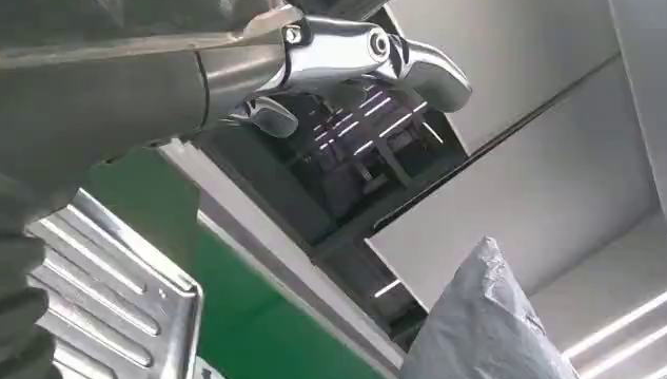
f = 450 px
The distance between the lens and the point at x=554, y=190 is 3.0 m.
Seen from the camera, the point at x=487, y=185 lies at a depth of 2.9 m.
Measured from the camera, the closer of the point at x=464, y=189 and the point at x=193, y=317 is the point at x=193, y=317.
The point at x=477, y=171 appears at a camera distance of 2.9 m.
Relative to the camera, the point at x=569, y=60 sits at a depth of 2.7 m.
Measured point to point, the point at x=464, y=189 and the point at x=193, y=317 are 2.6 m apart.
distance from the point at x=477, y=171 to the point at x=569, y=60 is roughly 0.8 m
